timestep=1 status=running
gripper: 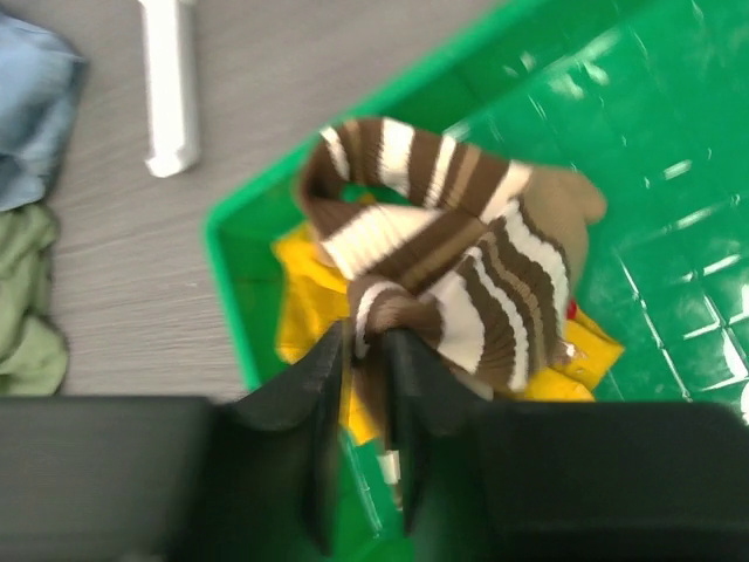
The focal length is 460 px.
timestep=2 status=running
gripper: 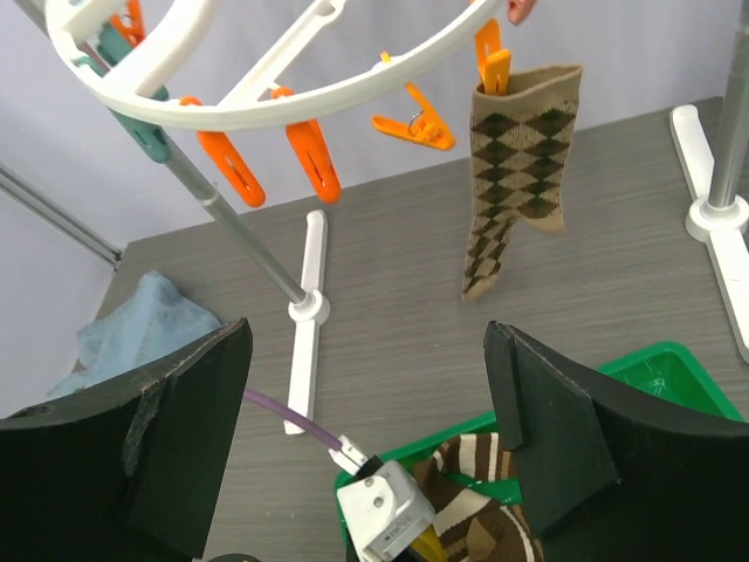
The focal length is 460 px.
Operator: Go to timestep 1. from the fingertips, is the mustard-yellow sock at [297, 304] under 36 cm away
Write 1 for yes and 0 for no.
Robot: 1
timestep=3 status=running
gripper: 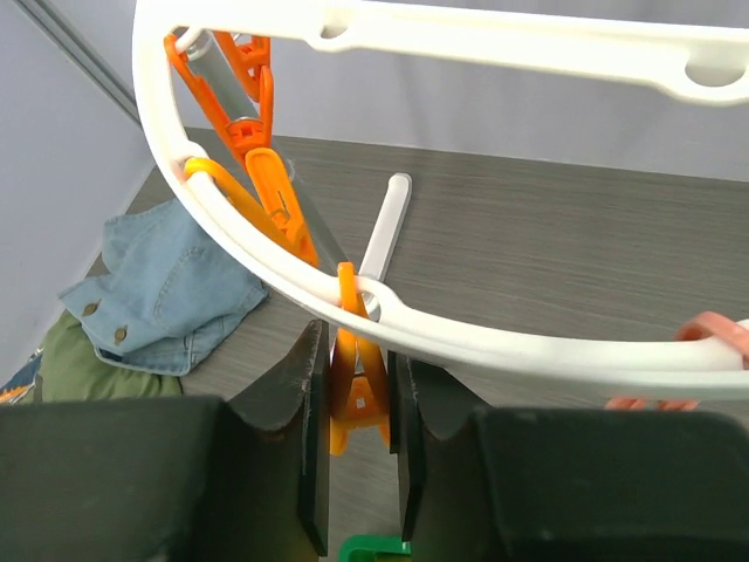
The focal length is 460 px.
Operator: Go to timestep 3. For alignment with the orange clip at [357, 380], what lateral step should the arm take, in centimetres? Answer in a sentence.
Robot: I need to move sideways to line up with the orange clip at [357, 380], and the move is 0.2 cm to the left.
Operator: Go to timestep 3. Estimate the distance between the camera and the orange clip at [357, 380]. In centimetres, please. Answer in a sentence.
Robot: The camera is separated from the orange clip at [357, 380] by 12.2 cm.
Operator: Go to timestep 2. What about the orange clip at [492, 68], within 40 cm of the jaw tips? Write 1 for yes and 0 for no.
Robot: 1
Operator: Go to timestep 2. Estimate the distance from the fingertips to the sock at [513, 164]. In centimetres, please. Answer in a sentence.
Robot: Measured at the fingertips, my distance to the sock at [513, 164] is 26.9 cm.
